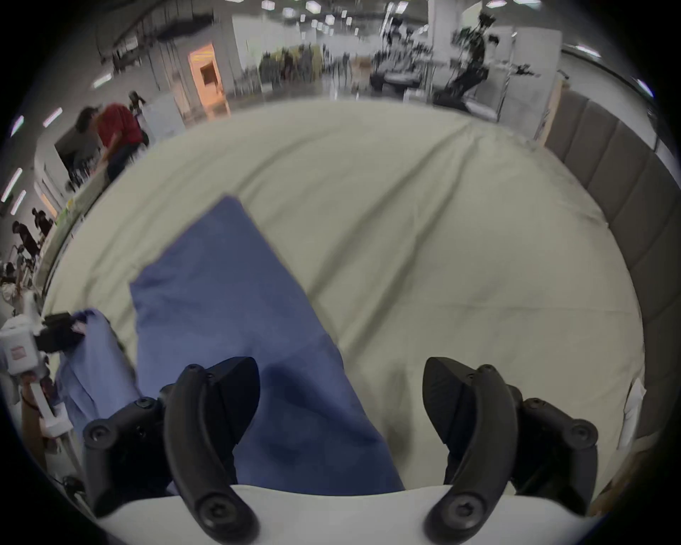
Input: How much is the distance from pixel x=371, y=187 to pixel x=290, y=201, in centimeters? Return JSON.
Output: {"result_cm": 9.2}
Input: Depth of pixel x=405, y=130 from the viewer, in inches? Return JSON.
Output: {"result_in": 12.7}
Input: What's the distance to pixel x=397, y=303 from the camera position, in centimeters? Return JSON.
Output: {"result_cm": 14.3}
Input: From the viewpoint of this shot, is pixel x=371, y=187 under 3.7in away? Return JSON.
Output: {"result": false}
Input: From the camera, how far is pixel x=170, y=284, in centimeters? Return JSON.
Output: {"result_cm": 15.3}
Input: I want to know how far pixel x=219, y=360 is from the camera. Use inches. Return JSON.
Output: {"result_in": 6.3}
